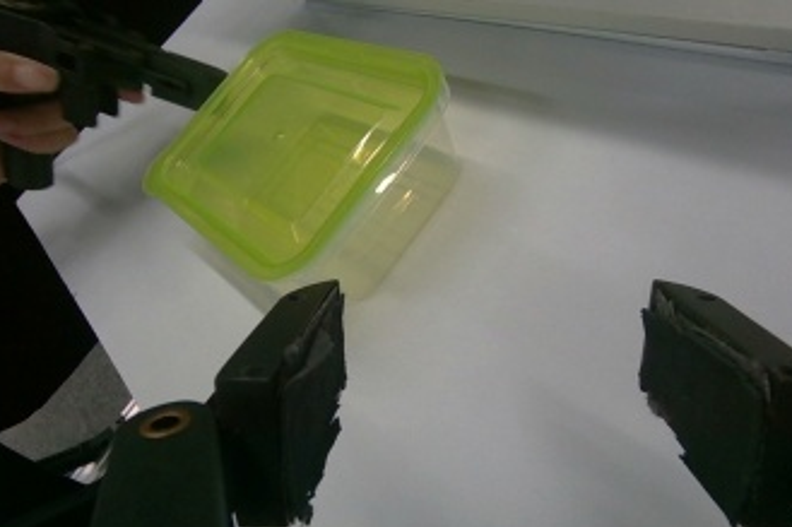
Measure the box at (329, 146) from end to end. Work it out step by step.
Actual size ≈ 10.8 cm
Edges: (233, 260), (410, 51)
Size in pixels = √((410 − 233)² + (260 − 51)²) = 274 px
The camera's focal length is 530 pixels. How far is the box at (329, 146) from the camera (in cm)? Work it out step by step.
Distance from the camera = focal length × actual size / size in pixels = 530 × 10.8 / 274 = 20.9 cm
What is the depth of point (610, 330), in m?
0.177
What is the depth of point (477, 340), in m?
0.198
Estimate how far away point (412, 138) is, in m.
0.193
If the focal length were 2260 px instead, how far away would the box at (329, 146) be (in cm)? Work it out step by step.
Distance from the camera = focal length × actual size / size in pixels = 2260 × 10.8 / 274 = 89.1 cm
